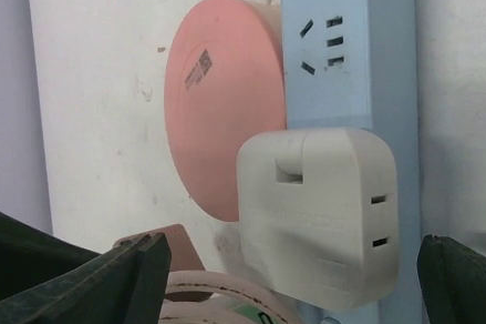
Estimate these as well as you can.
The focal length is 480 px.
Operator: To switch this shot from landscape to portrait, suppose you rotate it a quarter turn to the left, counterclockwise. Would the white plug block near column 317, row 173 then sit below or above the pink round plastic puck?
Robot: above
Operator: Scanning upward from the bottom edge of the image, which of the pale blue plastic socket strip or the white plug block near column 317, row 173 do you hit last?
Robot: the pale blue plastic socket strip
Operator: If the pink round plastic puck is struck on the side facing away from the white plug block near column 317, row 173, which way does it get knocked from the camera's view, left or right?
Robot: right
